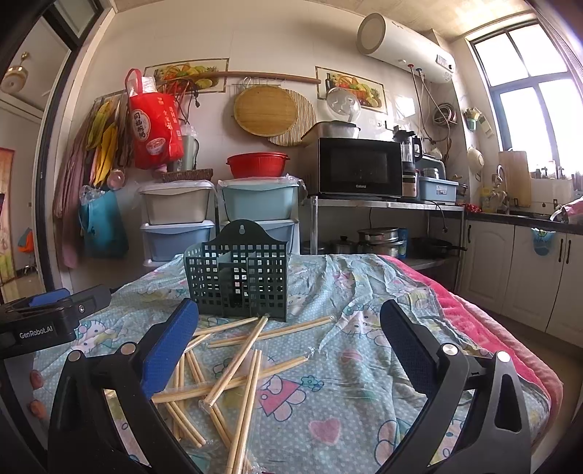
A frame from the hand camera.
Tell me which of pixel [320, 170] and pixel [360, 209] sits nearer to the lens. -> pixel [320, 170]
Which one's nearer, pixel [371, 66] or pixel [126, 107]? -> pixel [126, 107]
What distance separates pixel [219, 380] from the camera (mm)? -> 189
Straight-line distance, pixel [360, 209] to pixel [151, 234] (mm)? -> 1218
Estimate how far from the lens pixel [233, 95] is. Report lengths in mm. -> 1111
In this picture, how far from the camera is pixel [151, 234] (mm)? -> 829
